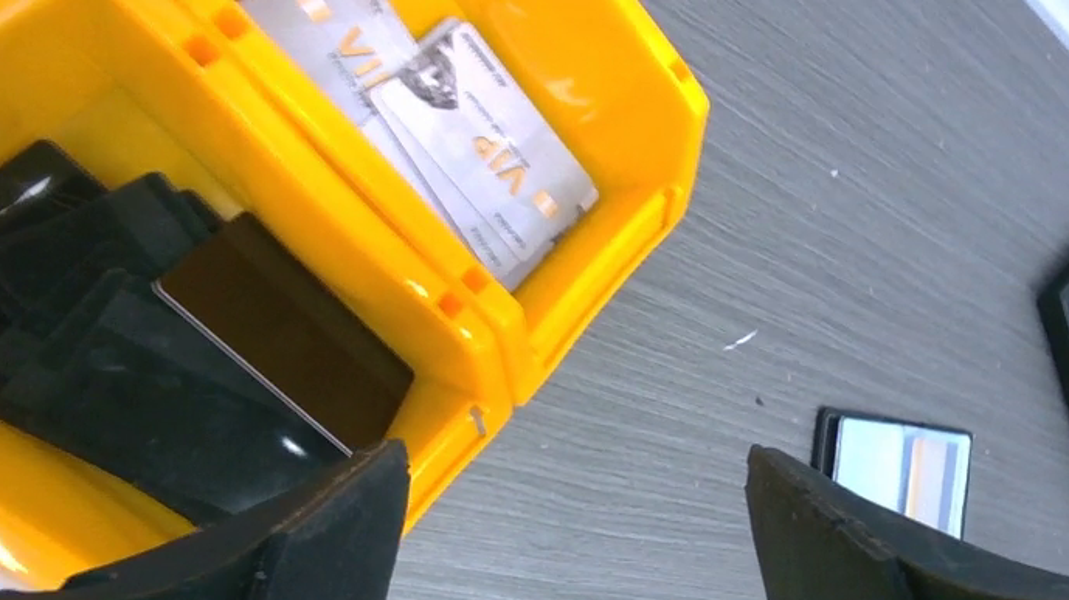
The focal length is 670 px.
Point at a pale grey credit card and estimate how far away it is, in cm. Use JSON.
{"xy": [456, 100], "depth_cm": 26.5}
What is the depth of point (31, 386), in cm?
19.1
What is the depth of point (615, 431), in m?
0.322
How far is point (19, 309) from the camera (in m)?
0.192
